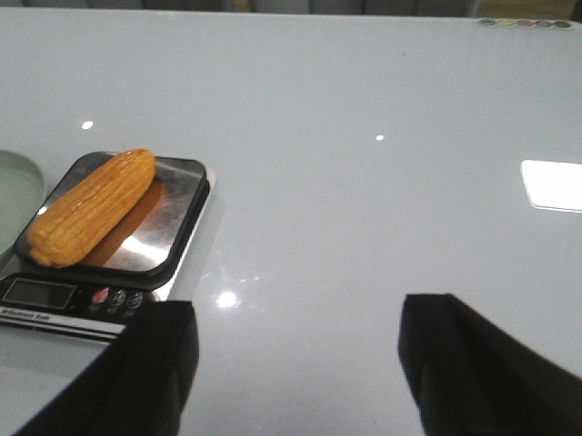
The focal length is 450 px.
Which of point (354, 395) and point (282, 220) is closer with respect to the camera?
point (354, 395)

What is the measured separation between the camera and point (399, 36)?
2.282ft

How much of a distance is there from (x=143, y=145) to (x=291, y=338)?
0.998ft

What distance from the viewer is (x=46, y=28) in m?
0.772

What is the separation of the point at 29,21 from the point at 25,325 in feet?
2.201

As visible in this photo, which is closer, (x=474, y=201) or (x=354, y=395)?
(x=354, y=395)

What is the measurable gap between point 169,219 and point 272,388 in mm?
166

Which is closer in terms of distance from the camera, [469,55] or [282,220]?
[282,220]

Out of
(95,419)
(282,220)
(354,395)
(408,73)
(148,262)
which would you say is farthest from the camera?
(408,73)

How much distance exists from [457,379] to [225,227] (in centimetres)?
36.0

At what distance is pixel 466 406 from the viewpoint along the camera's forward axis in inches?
3.12

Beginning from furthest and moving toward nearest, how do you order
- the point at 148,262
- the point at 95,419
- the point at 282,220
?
the point at 282,220
the point at 148,262
the point at 95,419

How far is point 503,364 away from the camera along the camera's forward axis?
0.083 meters

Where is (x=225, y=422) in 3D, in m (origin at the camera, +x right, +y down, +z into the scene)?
(-0.043, 0.148, 0.310)

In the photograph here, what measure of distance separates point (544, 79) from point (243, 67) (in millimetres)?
407

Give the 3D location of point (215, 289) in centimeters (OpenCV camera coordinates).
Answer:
(-6.2, 7.0, 38.5)

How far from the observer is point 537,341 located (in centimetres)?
34.2

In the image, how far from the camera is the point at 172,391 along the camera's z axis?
87mm

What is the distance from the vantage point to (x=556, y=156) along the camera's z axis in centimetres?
48.6

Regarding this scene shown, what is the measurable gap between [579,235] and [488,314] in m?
0.132

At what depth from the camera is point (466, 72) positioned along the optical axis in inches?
24.21

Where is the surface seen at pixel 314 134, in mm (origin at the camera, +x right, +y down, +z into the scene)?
(31, -86, 531)

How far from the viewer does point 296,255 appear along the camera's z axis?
40.7cm
